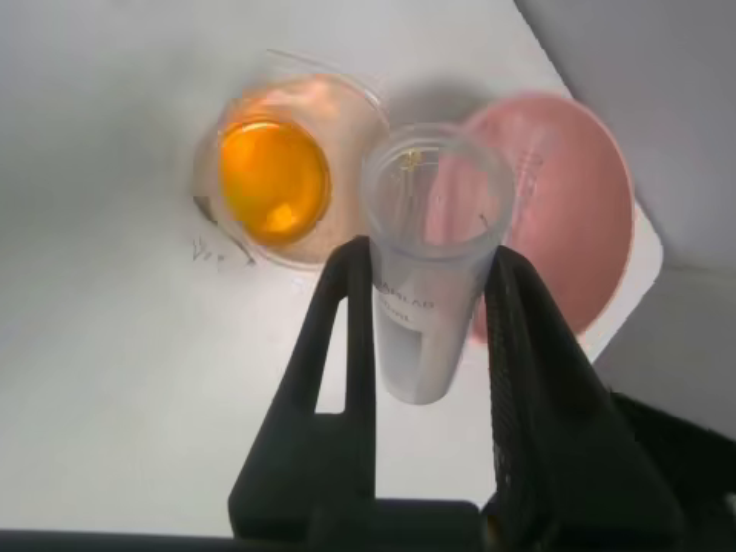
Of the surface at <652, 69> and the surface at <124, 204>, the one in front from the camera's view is the surface at <124, 204>.
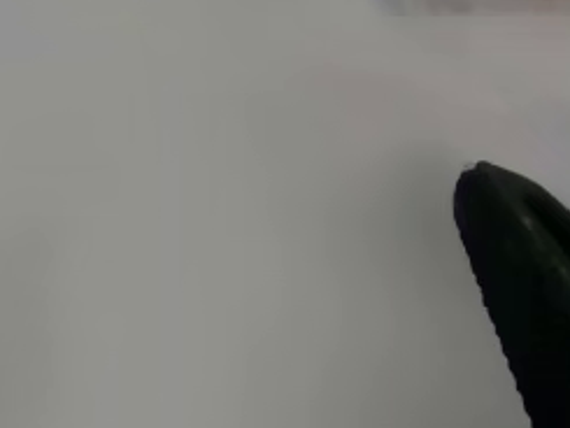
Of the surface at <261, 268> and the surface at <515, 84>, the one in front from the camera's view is the surface at <261, 268>.
